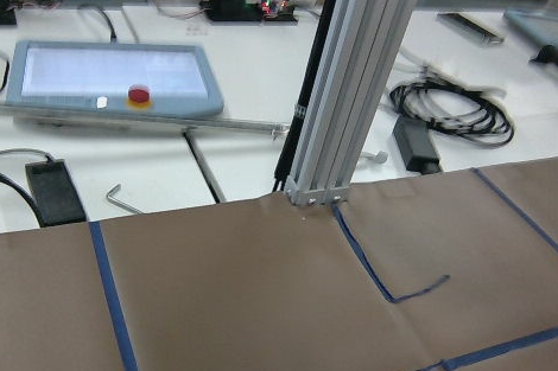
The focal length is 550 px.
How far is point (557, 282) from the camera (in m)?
0.58
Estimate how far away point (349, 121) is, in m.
0.53
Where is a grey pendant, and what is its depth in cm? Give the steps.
Position in the image: (114, 75)
Endpoints: (9, 76), (218, 83)
Apparent size = sqrt((218 - 9)^2 + (83 - 76)^2) = 209 px
True size: about 29.5 cm
Distance = focal length * true size / apparent size = 550 * 29.5 / 209 = 77.6 cm
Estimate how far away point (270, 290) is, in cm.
50.1
